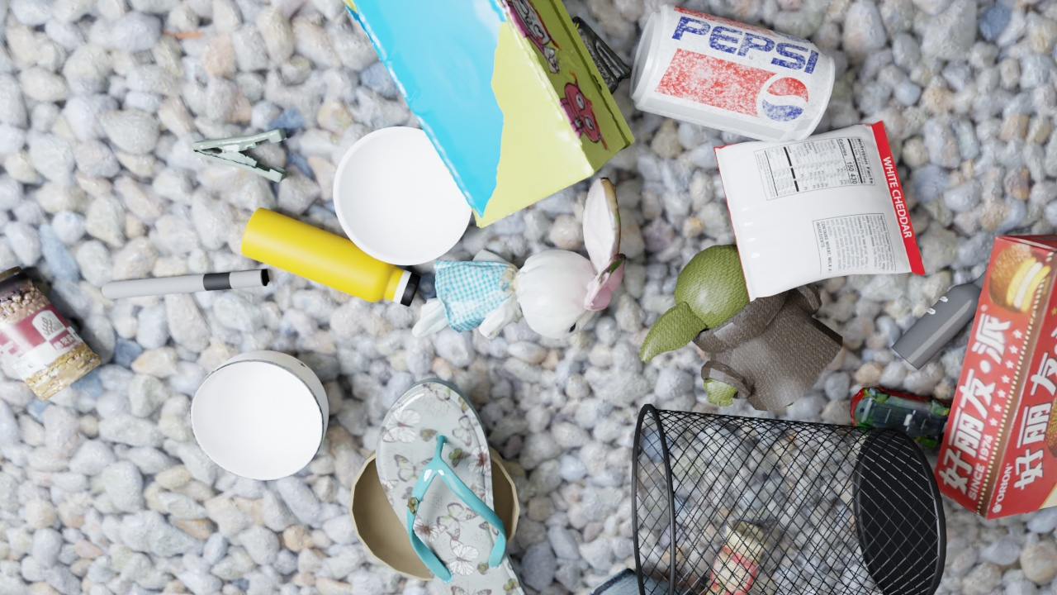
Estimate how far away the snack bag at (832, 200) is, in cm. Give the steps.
Endpoints: (731, 224), (904, 198)
True size ≈ 13.9 cm
Size in pixels = √((904 − 731)² + (224 − 198)²) = 175 px
Focal length ≈ 760 px
Depth = focal length × true size / size in pixels = 760 × 13.9 / 175 = 60.4 cm
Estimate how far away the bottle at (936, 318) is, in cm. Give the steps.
Endpoints: (899, 357), (985, 272)
True size ≈ 10.5 cm
Size in pixels = √((985 − 899)² + (357 − 272)²) = 121 px
Depth = focal length × true size / size in pixels = 760 × 10.5 / 121 = 66.0 cm
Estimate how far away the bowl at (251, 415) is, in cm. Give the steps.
Endpoints: (190, 415), (328, 415)
True size ≈ 12.1 cm
Size in pixels = 328 − 190 = 138 px
Depth = focal length × true size / size in pixels = 760 × 12.1 / 138 = 66.6 cm
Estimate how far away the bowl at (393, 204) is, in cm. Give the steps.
Endpoints: (360, 138), (435, 259)
True size ≈ 11.7 cm
Size in pixels = √((435 − 360)² + (259 − 138)²) = 142 px
Depth = focal length × true size / size in pixels = 760 × 11.7 / 142 = 62.6 cm
